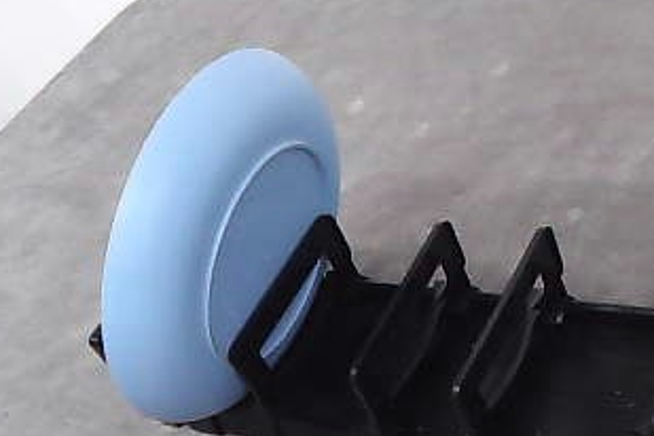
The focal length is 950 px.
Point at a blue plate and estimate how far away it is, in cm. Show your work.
Position in the image: (233, 176)
Endpoints: (128, 399), (296, 67)
Apparent size = √((296 - 128)² + (399 - 67)²) = 372 px
Actual size ≈ 18.3 cm
Depth = focal length · actual size / apparent size = 950 · 18.3 / 372 = 46.7 cm
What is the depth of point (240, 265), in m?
0.469
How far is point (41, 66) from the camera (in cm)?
130.4
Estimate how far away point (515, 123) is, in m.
0.646
